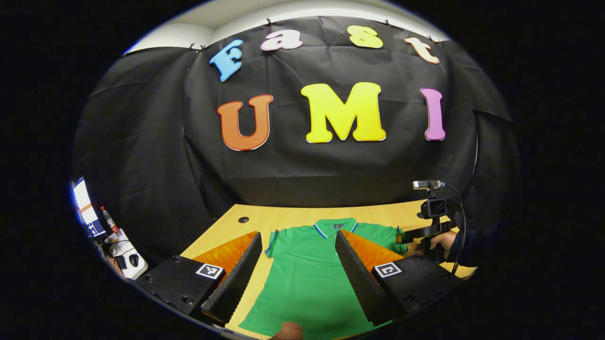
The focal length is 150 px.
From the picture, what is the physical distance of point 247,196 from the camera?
0.768 m

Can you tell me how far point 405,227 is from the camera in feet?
1.476

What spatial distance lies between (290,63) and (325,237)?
88.2 cm

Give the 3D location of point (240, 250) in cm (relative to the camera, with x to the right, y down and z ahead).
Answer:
(-5.1, 7.2, 10.3)

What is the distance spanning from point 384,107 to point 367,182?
0.391 meters

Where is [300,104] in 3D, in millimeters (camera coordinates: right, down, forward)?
(-4, -348, 605)

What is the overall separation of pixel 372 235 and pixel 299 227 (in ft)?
0.930

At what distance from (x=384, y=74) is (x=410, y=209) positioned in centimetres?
72.4

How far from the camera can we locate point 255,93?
624 millimetres

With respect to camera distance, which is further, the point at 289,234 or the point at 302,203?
the point at 302,203

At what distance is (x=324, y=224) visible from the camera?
1.862 feet

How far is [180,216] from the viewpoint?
625 millimetres

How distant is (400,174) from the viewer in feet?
1.909

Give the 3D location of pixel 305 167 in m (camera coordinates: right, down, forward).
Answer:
(0.015, -0.028, 0.671)

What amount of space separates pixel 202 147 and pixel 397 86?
1.032 m

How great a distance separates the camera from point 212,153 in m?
0.699

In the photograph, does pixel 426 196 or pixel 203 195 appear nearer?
pixel 426 196

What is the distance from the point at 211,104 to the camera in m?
0.646

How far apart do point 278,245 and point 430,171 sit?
2.481 feet

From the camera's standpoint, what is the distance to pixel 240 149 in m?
0.696
